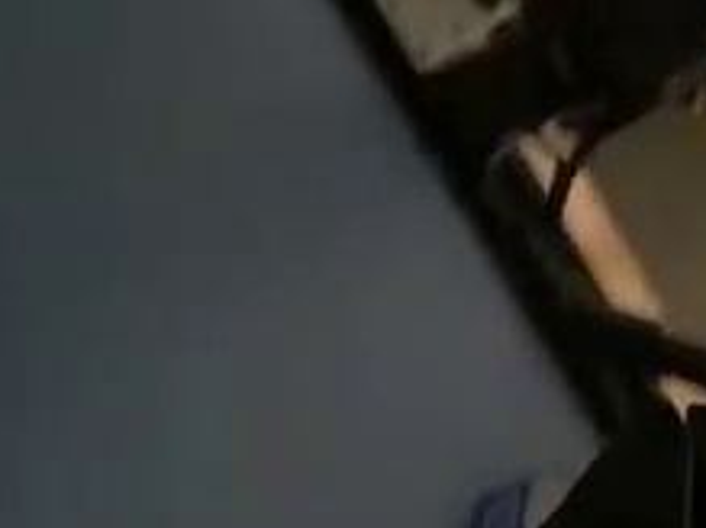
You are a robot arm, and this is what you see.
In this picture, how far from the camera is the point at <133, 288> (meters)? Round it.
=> The camera is 0.40m from the point at <133, 288>.
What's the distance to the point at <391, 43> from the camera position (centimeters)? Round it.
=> Close to 58cm.
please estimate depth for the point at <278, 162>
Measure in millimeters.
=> I'd say 486mm.
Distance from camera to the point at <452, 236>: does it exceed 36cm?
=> Yes.
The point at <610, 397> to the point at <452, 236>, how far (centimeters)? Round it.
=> Around 14cm.
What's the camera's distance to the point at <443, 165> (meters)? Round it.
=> Around 0.60m.
